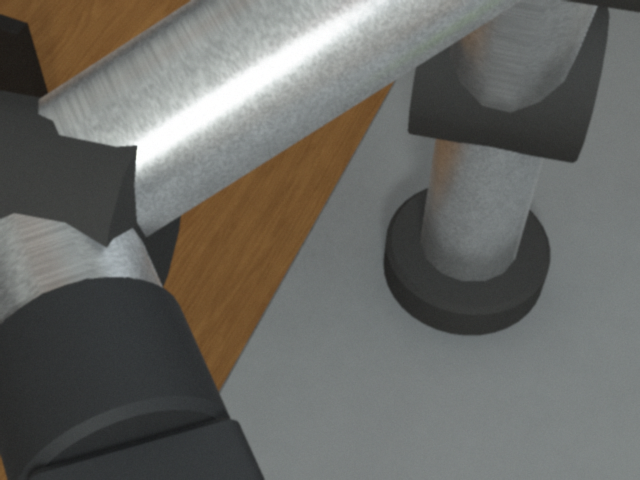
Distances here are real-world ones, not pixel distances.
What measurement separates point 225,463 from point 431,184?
0.365m

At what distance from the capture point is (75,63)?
205.3 centimetres

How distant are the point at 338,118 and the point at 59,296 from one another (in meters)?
1.667

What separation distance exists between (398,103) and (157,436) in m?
0.558

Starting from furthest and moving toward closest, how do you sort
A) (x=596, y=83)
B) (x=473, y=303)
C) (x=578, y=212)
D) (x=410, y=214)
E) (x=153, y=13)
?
(x=153, y=13) > (x=578, y=212) > (x=410, y=214) > (x=473, y=303) > (x=596, y=83)

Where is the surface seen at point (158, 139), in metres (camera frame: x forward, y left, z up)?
(0.360, 0.059, 0.037)

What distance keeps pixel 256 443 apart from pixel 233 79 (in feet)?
1.131

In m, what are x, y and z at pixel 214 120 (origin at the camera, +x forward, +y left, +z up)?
(0.360, 0.038, 0.044)

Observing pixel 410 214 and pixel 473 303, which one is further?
pixel 410 214

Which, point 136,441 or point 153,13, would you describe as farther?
point 153,13

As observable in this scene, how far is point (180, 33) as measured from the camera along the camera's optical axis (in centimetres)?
36.3

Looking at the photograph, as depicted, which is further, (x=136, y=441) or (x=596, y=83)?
(x=596, y=83)

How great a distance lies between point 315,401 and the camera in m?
0.662

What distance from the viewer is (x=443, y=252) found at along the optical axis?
0.665 meters

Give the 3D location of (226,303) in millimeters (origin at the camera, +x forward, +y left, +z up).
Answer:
(1701, 161, -109)

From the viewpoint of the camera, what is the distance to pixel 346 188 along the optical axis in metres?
0.773

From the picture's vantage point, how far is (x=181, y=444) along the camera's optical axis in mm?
309

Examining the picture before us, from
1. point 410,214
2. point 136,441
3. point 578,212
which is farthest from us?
point 578,212

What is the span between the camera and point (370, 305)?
70.8cm

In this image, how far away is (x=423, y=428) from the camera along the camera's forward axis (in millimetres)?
650

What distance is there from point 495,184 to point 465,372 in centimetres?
14.8

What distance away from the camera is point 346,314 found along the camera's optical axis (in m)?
0.703

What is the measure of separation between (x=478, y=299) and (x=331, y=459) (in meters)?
0.146
